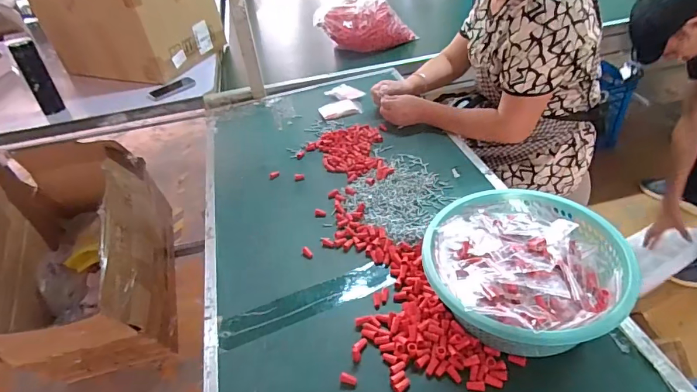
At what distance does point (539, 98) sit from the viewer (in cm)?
93.0

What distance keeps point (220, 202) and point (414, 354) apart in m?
0.539

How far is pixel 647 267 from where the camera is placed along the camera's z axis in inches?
60.63

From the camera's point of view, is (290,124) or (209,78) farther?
(209,78)

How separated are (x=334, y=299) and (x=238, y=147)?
56.0 cm

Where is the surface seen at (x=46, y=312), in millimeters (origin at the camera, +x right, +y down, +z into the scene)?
(-994, 382, 1410)

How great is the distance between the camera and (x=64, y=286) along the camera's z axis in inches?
56.96

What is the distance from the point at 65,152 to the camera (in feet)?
5.032

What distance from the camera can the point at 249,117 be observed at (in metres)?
1.235

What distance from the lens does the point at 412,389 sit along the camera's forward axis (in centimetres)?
56.7

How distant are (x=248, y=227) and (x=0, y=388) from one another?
3.952 feet

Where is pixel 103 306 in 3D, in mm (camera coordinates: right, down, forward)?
(-642, 291, 1125)

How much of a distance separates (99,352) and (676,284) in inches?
77.01

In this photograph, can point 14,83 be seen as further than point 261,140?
Yes

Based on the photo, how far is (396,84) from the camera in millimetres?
1114

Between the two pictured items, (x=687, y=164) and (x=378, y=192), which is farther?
(x=687, y=164)

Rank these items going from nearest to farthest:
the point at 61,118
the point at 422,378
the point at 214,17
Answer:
the point at 422,378, the point at 61,118, the point at 214,17

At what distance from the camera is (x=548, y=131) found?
3.477 ft

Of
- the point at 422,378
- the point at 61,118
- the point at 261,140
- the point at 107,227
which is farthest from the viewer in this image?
the point at 61,118

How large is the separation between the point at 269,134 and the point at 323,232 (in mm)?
423

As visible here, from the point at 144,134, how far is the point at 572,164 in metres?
2.428

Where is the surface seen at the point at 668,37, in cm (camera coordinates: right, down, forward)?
(86.4, -42.8, 115.6)

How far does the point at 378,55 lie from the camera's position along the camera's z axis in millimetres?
1569
